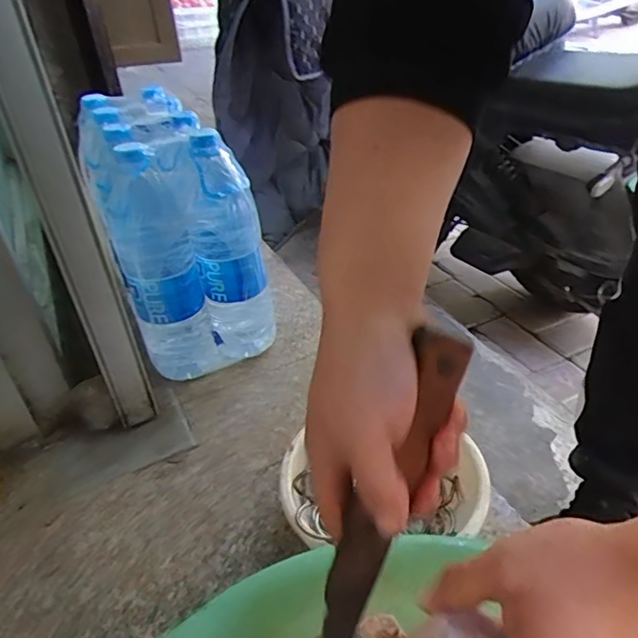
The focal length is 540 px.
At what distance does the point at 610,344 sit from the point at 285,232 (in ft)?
3.346

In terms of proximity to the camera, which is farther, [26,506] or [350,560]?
[26,506]

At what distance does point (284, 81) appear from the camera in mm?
1405

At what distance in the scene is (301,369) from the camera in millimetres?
728

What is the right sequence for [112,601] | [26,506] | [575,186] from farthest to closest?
[575,186], [26,506], [112,601]

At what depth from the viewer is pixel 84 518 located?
0.567 metres

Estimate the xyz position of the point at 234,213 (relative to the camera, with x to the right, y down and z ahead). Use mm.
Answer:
(-103, -129, 653)

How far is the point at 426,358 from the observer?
0.257 metres

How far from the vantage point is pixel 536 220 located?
1220mm

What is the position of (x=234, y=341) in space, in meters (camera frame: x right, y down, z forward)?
(-0.118, 0.032, 0.749)

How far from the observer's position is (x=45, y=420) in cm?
65.5

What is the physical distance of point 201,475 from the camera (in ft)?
1.984

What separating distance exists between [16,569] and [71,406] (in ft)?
0.607

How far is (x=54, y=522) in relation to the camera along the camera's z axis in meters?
0.566

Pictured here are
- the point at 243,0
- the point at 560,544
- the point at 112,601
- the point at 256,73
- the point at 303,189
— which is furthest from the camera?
the point at 303,189

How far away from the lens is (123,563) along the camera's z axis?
522 mm

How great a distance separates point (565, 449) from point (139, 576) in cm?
69.0

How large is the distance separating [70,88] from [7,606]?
912 mm

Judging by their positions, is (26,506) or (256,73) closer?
(26,506)

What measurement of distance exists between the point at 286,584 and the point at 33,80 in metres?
0.424

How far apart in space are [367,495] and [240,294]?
0.473 m

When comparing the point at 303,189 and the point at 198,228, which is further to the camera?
the point at 303,189

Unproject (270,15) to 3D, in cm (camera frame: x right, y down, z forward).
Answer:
(-11.7, -73.4, 129.3)
